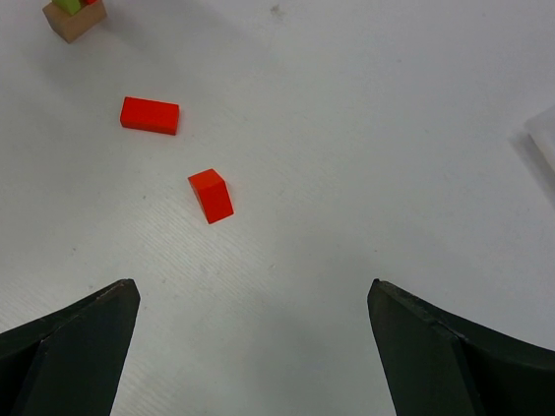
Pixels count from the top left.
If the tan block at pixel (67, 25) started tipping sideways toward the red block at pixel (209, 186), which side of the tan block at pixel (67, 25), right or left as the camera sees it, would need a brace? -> right
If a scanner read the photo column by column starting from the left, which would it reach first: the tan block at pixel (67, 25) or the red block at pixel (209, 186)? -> the tan block
